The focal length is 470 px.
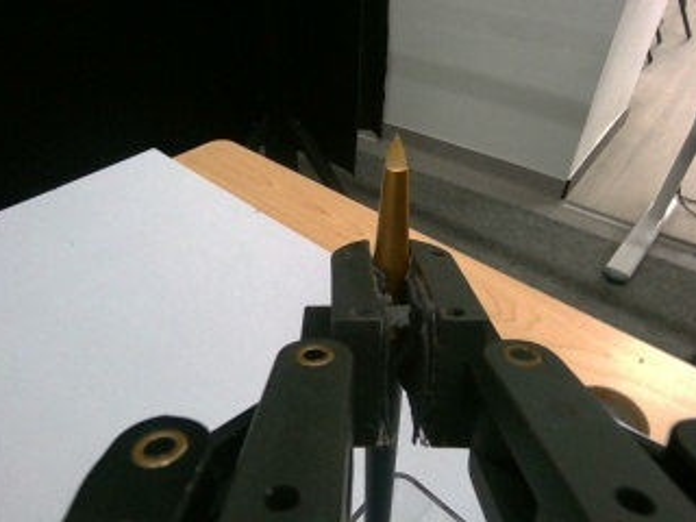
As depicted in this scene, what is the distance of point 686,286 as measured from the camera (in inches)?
51.60

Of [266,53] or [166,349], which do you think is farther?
[266,53]

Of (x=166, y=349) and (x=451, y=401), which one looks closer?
(x=451, y=401)

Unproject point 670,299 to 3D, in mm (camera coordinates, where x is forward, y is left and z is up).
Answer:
(1274, -869, -102)

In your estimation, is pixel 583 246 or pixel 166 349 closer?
pixel 166 349

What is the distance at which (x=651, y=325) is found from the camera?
3.958 feet

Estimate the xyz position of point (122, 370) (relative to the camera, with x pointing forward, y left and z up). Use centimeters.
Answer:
(32.9, 15.8, -7.7)

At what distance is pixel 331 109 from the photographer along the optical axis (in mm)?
1375

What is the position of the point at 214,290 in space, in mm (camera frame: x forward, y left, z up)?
(390, 111, -24)

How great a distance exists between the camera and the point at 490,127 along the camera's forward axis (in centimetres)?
165.6

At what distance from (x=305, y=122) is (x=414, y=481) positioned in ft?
4.367

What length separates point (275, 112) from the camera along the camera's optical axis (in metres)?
1.465

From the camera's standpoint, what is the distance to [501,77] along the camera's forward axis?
5.068 ft

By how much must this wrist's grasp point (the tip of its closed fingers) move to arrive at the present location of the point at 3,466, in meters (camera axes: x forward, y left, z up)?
(0.165, 0.213, -0.116)

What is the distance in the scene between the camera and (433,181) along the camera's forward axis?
1.722 meters

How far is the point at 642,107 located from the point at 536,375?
260.2cm

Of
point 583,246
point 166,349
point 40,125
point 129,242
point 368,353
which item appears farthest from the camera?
point 583,246

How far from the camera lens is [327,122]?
1412 mm

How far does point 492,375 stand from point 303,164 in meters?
1.659

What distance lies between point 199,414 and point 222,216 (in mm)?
221

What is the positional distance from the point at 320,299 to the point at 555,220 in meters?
1.358

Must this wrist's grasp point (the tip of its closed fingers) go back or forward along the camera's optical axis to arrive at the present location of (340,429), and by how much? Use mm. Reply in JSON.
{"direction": "back", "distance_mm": 55}

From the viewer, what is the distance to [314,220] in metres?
0.497

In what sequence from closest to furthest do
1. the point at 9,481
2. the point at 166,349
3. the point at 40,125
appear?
the point at 9,481 → the point at 166,349 → the point at 40,125

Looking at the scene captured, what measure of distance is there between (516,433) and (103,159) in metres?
1.226

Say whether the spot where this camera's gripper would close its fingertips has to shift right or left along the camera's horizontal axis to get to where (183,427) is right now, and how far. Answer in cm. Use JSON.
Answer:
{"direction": "left", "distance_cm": 2.8}

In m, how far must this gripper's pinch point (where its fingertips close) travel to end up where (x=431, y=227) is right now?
1.432
